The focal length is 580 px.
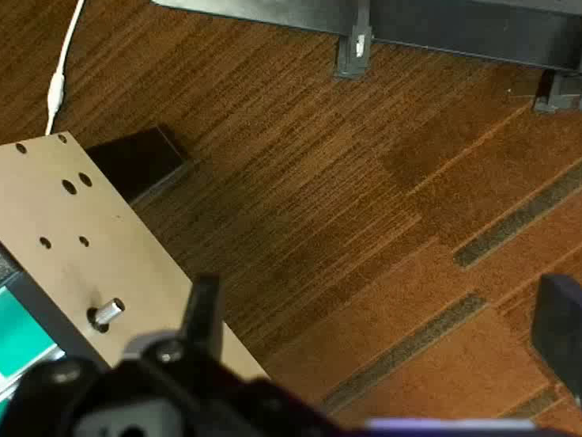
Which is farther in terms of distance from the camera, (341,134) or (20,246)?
(341,134)

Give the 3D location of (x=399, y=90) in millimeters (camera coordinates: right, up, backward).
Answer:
(230, 272, -1253)

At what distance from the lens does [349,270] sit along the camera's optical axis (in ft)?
4.410

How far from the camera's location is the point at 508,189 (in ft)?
4.216

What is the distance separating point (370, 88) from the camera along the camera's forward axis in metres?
1.254

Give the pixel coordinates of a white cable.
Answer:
(57, 89)

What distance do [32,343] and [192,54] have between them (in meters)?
0.810

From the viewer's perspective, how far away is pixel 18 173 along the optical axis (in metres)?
0.576

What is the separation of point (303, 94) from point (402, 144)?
240 mm

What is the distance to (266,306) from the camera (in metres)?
1.372

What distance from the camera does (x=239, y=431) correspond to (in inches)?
3.40

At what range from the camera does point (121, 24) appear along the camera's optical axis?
4.133ft

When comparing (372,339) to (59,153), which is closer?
(59,153)

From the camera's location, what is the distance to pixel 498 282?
1.330m

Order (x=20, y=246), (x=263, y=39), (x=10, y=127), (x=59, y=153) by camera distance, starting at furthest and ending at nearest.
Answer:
(x=10, y=127) → (x=263, y=39) → (x=59, y=153) → (x=20, y=246)

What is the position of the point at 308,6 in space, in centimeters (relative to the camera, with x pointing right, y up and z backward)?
(1.4, 18.5, -51.1)

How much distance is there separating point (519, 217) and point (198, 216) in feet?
2.353

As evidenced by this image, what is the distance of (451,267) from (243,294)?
0.482 meters
